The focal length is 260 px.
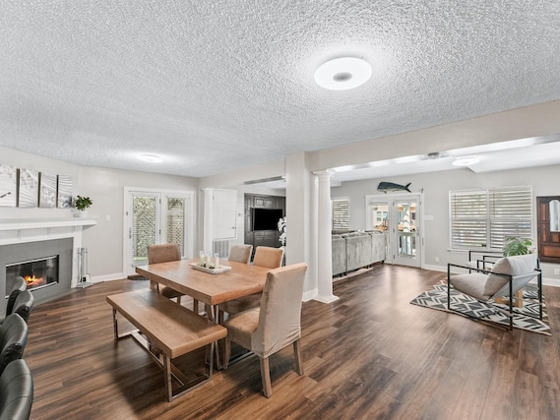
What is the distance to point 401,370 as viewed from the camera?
7.44 ft

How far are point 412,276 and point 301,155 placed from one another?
3.77 metres

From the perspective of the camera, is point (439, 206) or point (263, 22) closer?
point (263, 22)

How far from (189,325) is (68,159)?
14.2ft

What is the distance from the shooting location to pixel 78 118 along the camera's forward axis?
276cm

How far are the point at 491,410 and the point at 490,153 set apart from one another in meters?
3.67

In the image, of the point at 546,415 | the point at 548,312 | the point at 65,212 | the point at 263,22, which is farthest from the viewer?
the point at 65,212

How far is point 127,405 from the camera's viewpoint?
1.90 m

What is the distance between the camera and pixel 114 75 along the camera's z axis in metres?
1.91

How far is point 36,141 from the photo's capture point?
3.58 metres

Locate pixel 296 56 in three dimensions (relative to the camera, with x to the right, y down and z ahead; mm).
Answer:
(110, -988, 1677)

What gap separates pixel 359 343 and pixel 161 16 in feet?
10.3

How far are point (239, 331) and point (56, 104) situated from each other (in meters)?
2.59

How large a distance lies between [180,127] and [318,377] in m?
2.88

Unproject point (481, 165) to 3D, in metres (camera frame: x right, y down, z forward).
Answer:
(4.00, -0.88, 5.04)

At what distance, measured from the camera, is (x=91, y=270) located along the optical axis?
533 centimetres

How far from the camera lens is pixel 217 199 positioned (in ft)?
24.7

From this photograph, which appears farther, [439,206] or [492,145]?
[439,206]

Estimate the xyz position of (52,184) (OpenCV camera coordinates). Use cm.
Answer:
(-392, -44, 465)

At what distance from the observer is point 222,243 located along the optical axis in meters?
7.80

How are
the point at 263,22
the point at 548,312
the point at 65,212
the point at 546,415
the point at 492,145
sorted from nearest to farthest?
the point at 263,22 → the point at 546,415 → the point at 492,145 → the point at 548,312 → the point at 65,212

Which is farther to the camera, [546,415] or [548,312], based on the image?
[548,312]

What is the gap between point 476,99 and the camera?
7.40ft
